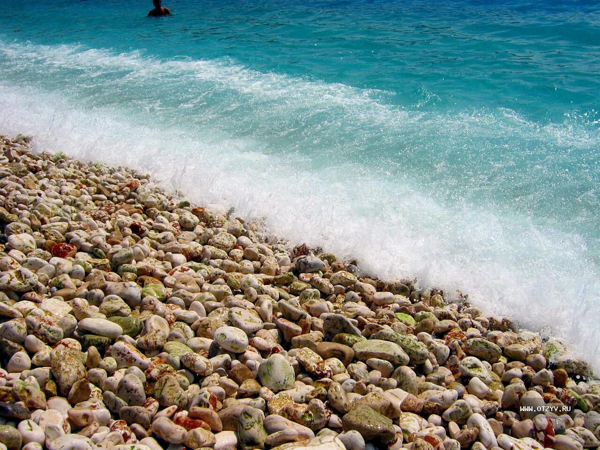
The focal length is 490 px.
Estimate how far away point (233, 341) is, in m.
3.145
